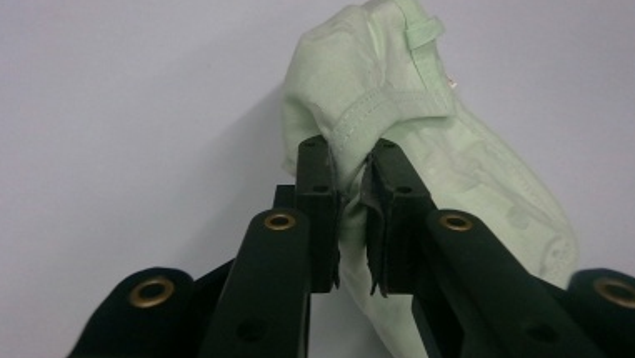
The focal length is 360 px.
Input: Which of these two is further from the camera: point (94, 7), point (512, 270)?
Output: Point (94, 7)
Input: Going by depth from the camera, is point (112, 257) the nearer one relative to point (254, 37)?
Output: Yes
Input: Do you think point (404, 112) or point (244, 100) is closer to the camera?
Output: Point (404, 112)
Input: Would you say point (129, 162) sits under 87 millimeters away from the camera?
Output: No
